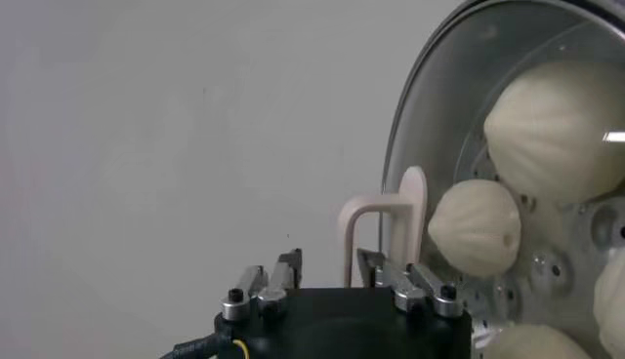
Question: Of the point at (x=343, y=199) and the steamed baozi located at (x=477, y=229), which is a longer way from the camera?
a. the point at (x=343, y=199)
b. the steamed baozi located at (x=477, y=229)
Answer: a. the point at (x=343, y=199)

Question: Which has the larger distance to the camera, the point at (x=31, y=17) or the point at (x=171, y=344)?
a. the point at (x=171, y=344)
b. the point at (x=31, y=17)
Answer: a. the point at (x=171, y=344)

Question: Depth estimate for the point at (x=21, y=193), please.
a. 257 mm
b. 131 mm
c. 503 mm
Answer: c. 503 mm

